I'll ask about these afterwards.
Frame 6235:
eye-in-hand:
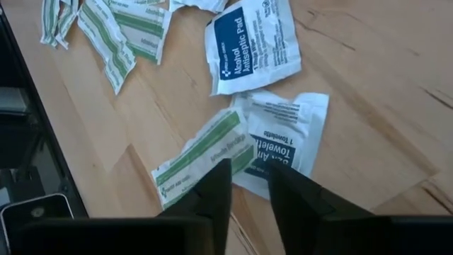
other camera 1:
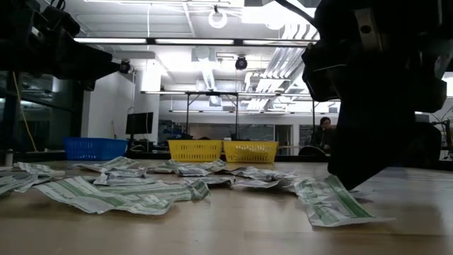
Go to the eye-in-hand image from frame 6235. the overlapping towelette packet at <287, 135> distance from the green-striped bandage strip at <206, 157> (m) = 0.052
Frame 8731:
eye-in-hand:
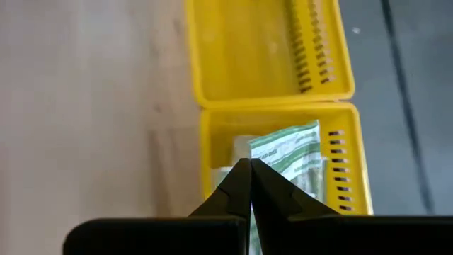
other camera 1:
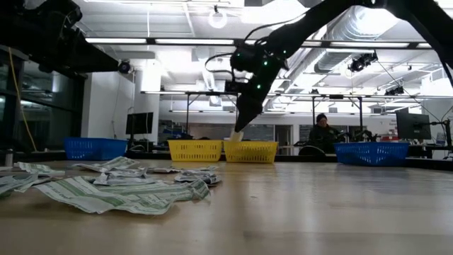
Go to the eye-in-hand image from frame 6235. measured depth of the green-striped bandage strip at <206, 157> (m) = 0.138
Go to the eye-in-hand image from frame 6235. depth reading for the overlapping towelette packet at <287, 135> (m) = 0.110
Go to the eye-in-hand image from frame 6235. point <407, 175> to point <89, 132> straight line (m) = 0.228
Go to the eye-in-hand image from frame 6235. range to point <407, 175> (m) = 0.088
